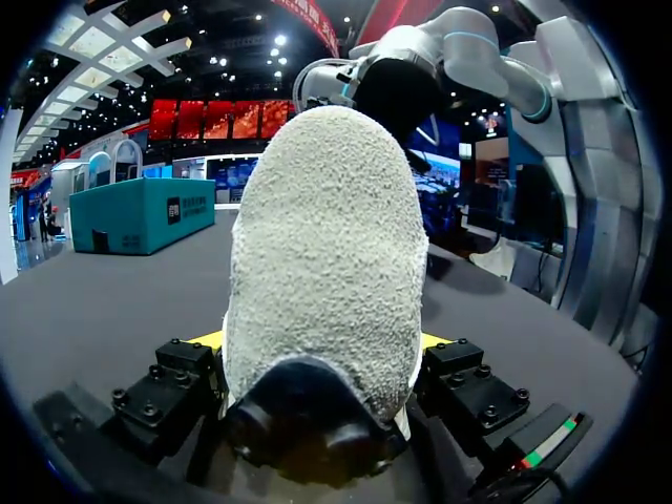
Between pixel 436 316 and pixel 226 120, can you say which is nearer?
pixel 436 316

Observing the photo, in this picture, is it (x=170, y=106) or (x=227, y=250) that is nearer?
(x=227, y=250)

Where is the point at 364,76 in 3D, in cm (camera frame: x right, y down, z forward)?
(3.0, -14.9, 14.4)

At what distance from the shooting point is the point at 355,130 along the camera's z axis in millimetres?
63

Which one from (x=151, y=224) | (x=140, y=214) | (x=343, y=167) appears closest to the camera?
(x=343, y=167)

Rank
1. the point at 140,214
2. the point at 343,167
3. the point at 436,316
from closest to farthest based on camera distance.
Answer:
the point at 343,167, the point at 436,316, the point at 140,214

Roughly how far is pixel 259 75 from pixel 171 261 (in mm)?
5879

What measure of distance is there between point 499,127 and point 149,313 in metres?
5.653

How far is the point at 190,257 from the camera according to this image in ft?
1.045

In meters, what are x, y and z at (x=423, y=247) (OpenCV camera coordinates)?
(0.029, -0.001, 0.064)

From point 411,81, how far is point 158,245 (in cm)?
45.7

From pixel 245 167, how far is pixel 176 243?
17.300ft

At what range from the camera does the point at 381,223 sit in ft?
0.199

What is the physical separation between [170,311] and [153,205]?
0.870 ft

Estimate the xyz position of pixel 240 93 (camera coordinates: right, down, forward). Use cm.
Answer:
(-218.5, -390.6, 418.0)

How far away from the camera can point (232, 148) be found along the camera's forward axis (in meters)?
4.672

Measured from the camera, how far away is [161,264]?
0.277m

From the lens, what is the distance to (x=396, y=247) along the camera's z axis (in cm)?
6.1

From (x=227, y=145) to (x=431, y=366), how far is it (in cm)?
583.6

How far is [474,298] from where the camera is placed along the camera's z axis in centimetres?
22.3

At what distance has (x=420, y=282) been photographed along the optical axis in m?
0.062

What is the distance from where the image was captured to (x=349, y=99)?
0.582 feet
